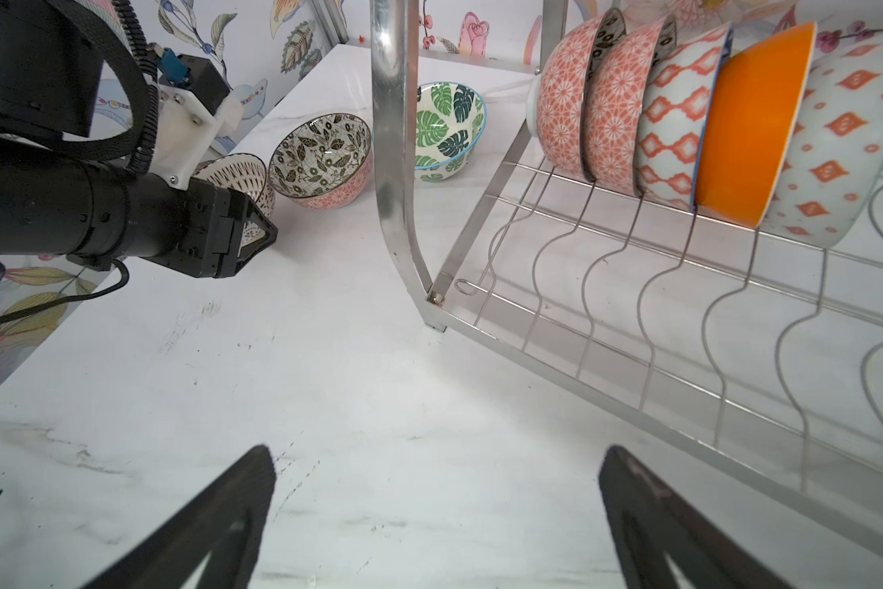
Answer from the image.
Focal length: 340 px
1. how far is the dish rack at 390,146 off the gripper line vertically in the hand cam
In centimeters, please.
up 6.8 cm
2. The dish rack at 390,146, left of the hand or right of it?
left
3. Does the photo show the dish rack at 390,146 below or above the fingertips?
above
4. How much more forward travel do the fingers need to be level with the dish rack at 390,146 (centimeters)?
11.2 cm
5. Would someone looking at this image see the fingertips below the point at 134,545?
no
